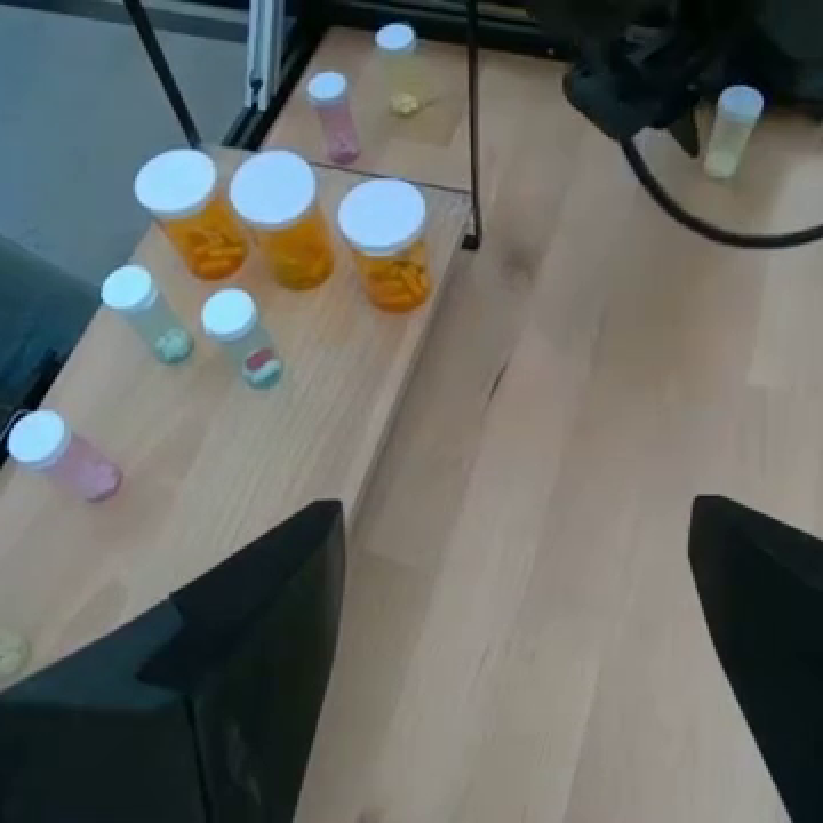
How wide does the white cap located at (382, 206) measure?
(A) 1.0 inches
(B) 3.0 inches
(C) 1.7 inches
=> C
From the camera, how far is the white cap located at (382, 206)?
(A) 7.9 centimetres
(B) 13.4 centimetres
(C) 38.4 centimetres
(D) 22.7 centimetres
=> C
